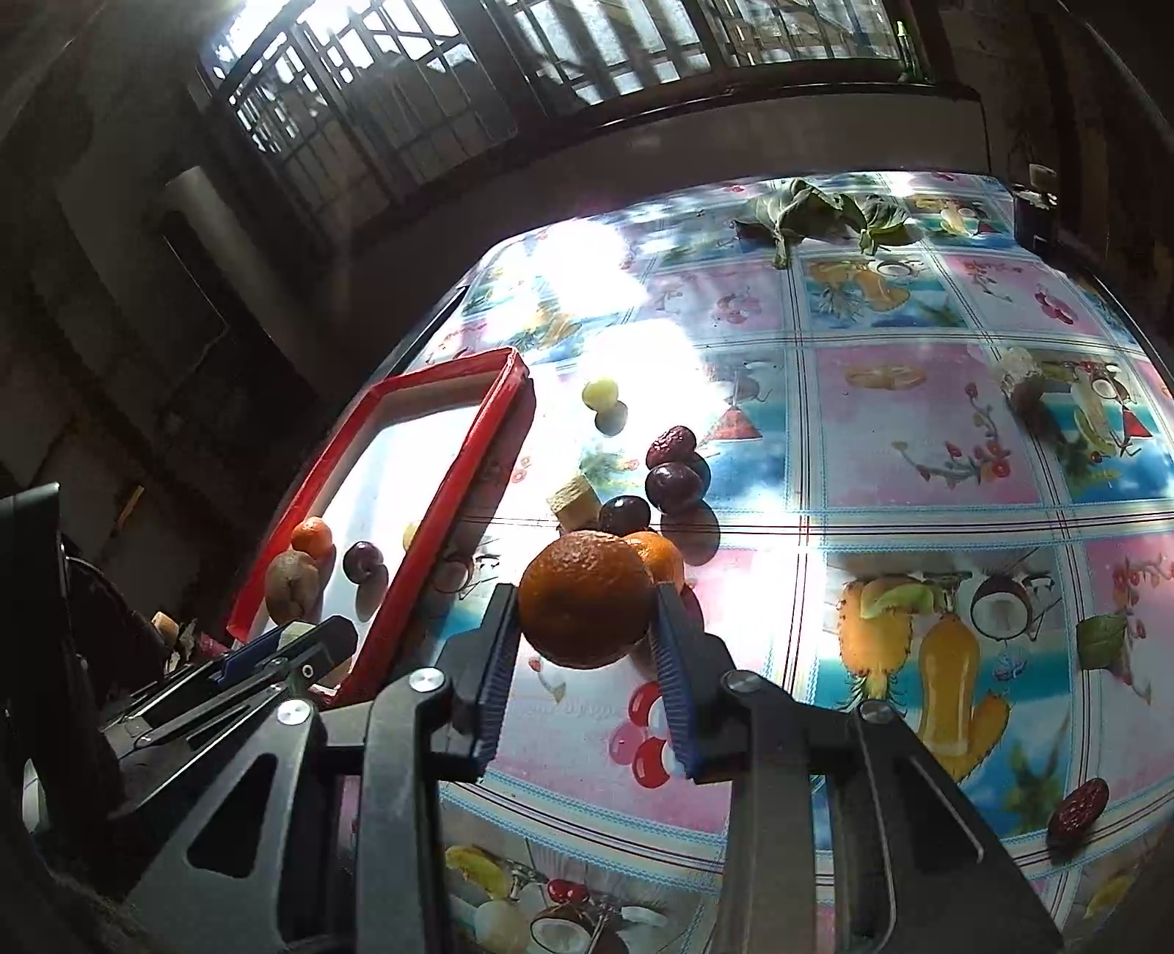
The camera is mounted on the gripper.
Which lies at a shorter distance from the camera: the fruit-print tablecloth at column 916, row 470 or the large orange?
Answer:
large orange
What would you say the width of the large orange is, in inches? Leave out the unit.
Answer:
1.3
